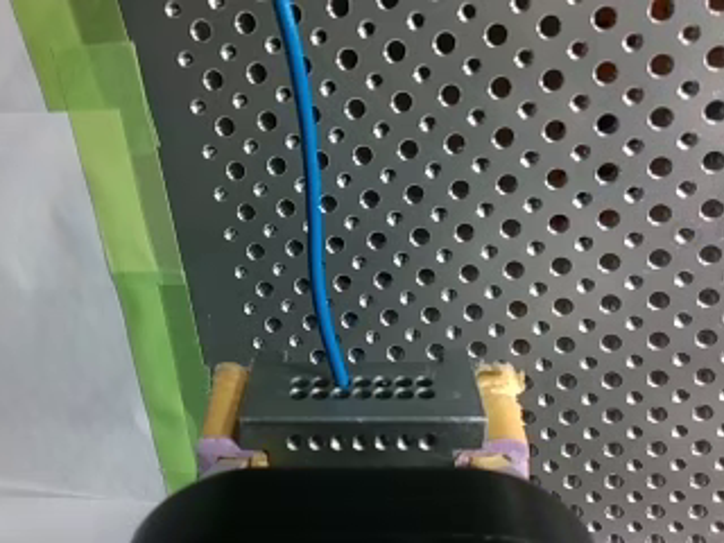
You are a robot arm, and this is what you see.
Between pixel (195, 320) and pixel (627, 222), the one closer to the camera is pixel (627, 222).
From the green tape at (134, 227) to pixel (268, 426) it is 0.248 m.
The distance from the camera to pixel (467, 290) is 0.316 m.
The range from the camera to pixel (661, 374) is 0.322 m.
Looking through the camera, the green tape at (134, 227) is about 0.334 m away.
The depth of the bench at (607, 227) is 0.295 m.
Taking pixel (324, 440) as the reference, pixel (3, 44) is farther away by 0.198 m.
